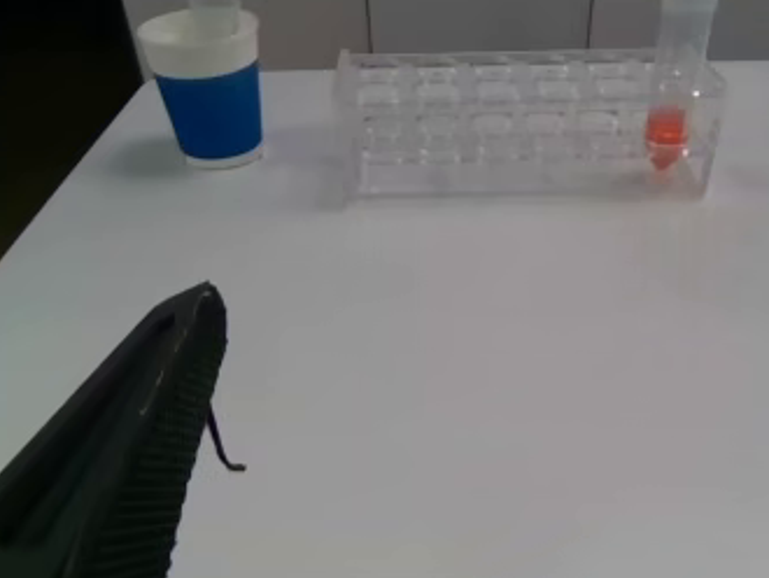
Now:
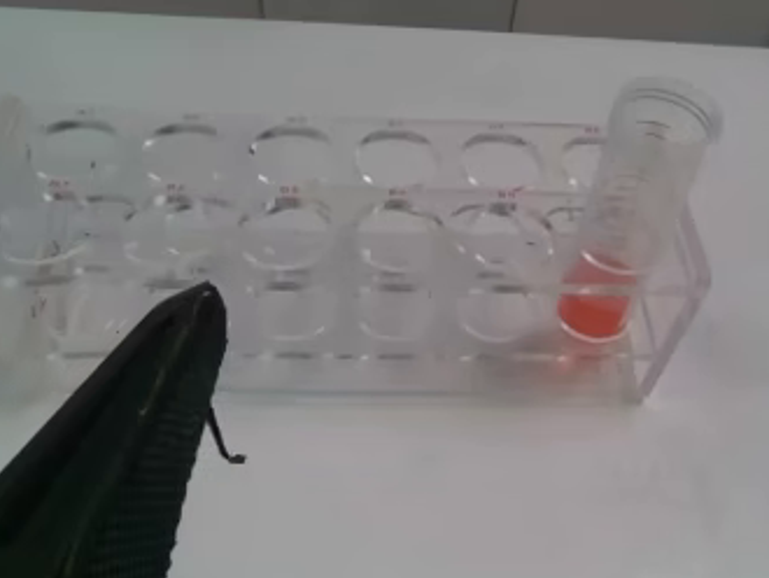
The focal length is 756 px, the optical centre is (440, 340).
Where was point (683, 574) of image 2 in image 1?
[738, 258]
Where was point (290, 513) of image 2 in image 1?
[505, 239]
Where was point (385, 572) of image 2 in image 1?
[563, 257]
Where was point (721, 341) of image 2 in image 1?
[751, 176]
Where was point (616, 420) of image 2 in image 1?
[689, 204]
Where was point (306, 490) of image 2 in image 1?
[512, 231]
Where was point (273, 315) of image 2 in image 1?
[488, 147]
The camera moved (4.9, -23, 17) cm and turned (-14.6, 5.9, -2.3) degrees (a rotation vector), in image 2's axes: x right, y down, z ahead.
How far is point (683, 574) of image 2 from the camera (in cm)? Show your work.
In image 1: (738, 258)
Lens distortion: small
Without the rotation = (738, 258) rotated by (14.6, -5.9, 2.3) degrees = (673, 71)
Disparity in y = 71 - 574 = -503 px
Pixels from centre = 71 - 340 = -269 px
Depth = (focal length * move down - pixels from centre * move ahead) / disparity = (756 * (-23) - (-269) * 17) / (-503) = (-17388 - (-4573)) / (-503) = -12815 / (-503) = 25.5 cm
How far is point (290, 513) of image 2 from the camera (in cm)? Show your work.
In image 1: (505, 239)
Lens distortion: small
Without the rotation = (505, 239) rotated by (14.6, -5.9, 2.3) degrees = (437, 33)
Disparity in y = 33 - 513 = -480 px
Pixels from centre = 33 - 340 = -307 px
Depth = (focal length * move down - pixels from centre * move ahead) / disparity = (756 * (-23) - (-307) * 17) / (-480) = (-17388 - (-5219)) / (-480) = -12169 / (-480) = 25.4 cm
